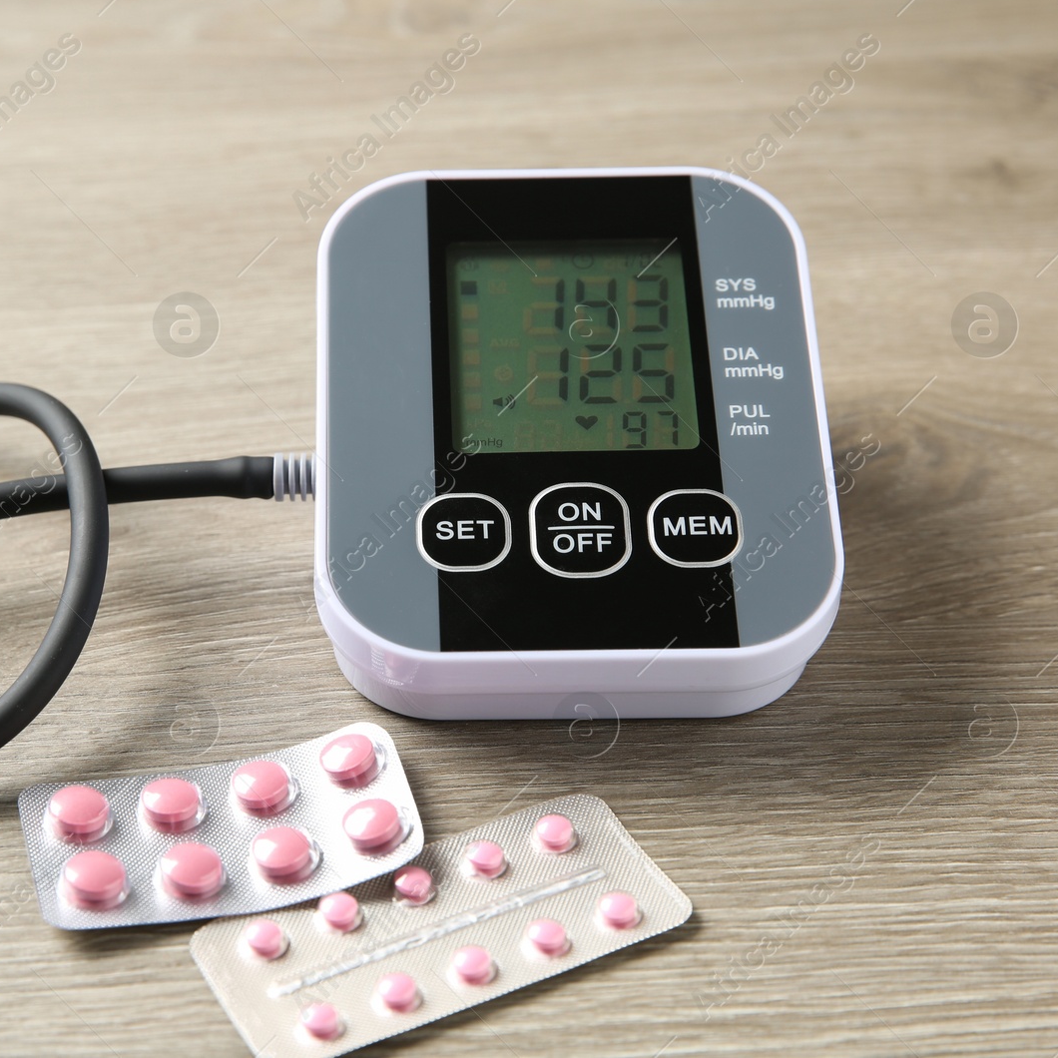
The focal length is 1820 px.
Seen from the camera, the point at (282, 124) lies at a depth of 51.0 cm.
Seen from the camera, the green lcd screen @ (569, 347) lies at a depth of 38.6 cm.
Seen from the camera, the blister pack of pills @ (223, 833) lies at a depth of 35.0 cm.
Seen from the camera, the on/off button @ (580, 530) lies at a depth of 36.9 cm.
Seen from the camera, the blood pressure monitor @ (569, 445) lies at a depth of 37.8 cm.
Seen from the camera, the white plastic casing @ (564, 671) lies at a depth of 35.7 cm.
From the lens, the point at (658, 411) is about 38.1 cm away.
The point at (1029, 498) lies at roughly 41.5 cm from the camera.
